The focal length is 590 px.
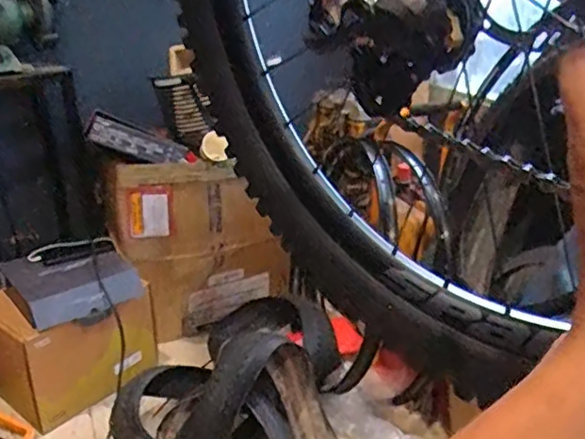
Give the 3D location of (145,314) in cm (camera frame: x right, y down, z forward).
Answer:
(-34.5, 22.2, 139.1)

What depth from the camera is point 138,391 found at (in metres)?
1.196

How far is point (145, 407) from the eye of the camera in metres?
1.349

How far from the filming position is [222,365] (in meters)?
1.159

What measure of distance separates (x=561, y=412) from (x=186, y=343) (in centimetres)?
140.5

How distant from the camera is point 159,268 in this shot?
1.482 m

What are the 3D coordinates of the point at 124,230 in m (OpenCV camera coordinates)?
(-0.413, 0.027, 1.457)

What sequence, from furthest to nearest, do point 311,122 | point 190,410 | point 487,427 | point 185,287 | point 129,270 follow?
point 311,122 → point 185,287 → point 129,270 → point 190,410 → point 487,427

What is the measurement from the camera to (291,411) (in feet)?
4.177

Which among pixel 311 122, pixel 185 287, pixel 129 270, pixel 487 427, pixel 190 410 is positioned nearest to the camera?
pixel 487 427

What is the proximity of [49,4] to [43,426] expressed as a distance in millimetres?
948

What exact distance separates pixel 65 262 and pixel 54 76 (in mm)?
446

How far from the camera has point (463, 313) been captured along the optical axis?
1.478ft

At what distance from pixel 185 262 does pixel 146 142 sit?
0.315m

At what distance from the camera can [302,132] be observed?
1.732m

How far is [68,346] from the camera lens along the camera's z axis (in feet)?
4.250

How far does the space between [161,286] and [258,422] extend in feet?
1.519

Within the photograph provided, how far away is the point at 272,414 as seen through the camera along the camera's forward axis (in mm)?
1241

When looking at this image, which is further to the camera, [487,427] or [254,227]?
[254,227]

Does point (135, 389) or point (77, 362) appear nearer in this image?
point (135, 389)

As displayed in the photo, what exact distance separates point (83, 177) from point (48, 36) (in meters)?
0.459

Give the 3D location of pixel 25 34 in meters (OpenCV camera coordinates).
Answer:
(-0.642, -0.446, 1.421)
